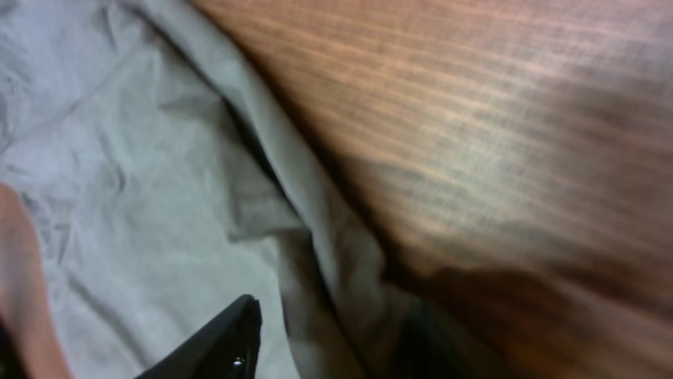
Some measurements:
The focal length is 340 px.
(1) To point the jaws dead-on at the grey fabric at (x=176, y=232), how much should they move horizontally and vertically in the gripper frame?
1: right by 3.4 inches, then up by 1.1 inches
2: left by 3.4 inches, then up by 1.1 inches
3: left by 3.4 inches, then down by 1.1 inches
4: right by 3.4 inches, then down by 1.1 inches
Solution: 3: left by 3.4 inches, then down by 1.1 inches
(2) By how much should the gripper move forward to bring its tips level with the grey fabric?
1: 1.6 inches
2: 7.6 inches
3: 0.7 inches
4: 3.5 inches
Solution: 4: 3.5 inches
